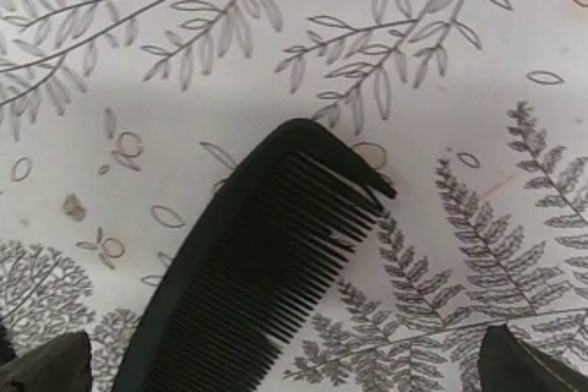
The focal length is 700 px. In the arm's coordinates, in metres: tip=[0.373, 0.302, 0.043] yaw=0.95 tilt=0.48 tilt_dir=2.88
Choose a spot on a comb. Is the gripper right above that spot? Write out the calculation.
Comb: pixel (239, 308)
Spot straight below the gripper: (306, 294)
Error right in the image ≈ -0.017 m
Error up in the image ≈ -0.005 m
Image right, in the arm's axes = (cos(yaw), sin(yaw)) = (cos(0.95), sin(0.95)) = (0.582, 0.813)
Image up, in the arm's axes = (-sin(yaw), cos(yaw)) = (-0.813, 0.582)
Move = error right · image right + error up · image up = -0.017 · (0.582, 0.813) + (-0.005) · (-0.813, 0.582) = (-0.006, -0.017) m
New position = tip + move = (0.373, 0.302) + (-0.006, -0.017) = (0.367, 0.285) m
Length of the move = √((-0.006)² + (-0.017)²) = 0.018 m
Lined up (within 0.02 m)? 0.018 < 0.02, so yes
